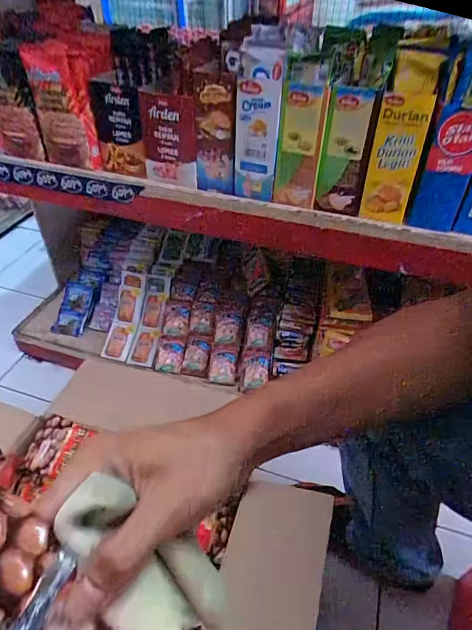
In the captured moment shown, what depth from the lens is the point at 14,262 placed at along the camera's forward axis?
1.280 m

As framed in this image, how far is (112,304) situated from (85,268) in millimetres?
173

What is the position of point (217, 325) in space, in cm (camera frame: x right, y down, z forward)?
(-4.2, 2.4, 93.6)

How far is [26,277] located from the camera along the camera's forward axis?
124.2cm

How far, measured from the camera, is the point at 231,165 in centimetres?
57.9

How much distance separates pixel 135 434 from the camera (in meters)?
0.241

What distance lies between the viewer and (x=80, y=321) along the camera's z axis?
102.0 centimetres

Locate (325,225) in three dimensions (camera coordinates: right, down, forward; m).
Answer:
(0.121, -0.121, 0.570)

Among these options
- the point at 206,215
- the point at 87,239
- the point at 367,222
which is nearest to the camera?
the point at 367,222

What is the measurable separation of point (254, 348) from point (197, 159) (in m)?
0.433

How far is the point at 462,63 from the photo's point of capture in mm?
454

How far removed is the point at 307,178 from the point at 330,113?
0.281ft

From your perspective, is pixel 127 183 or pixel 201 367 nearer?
pixel 127 183

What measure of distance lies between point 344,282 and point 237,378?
0.300 metres

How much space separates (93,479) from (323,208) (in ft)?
1.521

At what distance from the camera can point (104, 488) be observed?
0.697 ft

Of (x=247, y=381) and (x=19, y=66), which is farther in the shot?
(x=247, y=381)

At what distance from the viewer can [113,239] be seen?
1.091 meters

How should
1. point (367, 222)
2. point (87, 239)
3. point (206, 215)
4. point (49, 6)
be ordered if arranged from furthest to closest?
point (87, 239), point (49, 6), point (206, 215), point (367, 222)

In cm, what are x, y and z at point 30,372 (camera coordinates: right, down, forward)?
(-50.9, 14.2, 104.4)

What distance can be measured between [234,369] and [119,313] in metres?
0.294

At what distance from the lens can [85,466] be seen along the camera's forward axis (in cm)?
22.1

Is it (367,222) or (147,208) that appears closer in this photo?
(367,222)
